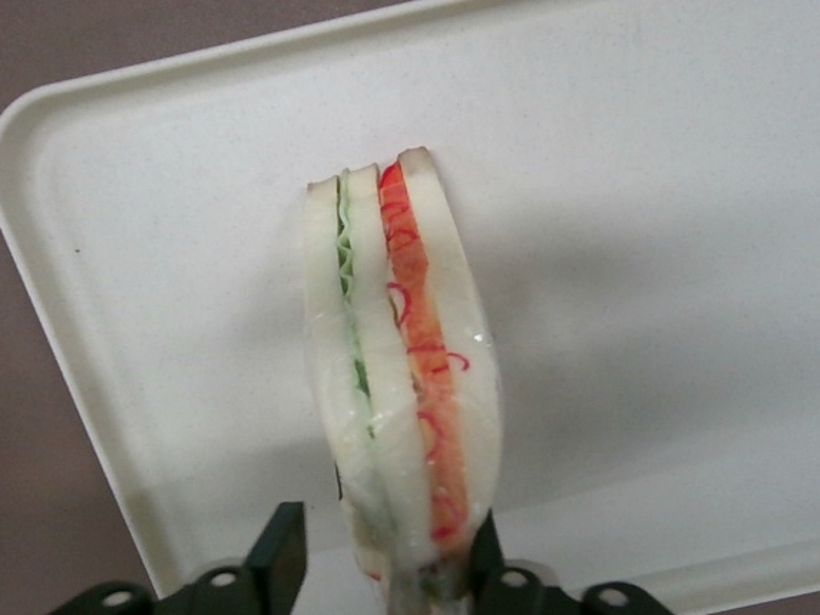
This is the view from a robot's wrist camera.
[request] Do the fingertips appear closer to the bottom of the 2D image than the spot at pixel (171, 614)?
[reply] No.
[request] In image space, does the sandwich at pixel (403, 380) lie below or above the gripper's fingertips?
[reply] Above.
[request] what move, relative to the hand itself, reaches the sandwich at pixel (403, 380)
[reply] Right: 6 millimetres; up: 50 millimetres; back: 24 millimetres.
